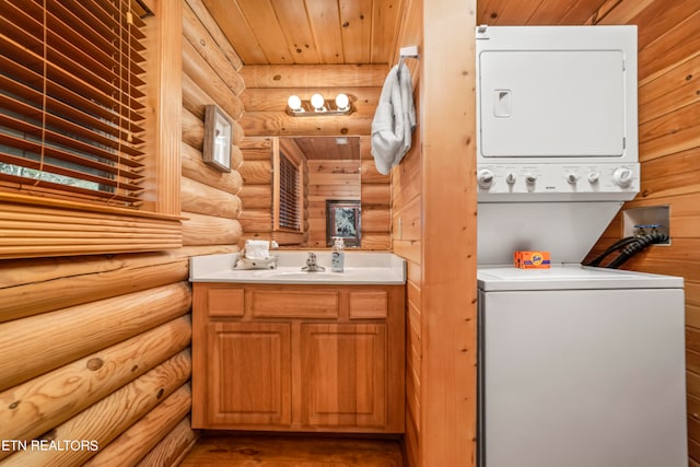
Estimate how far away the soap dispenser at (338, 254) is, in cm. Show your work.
Opposite edges: (338, 236), (337, 272)
True size ≈ 24.7 cm
Size in the image = √((338 − 337)² + (272 − 236)²) = 36 px
Focal length ≈ 300 px
Distance = focal length × true size ÷ size in the image = 300 × 24.7 ÷ 36 = 205.8 cm
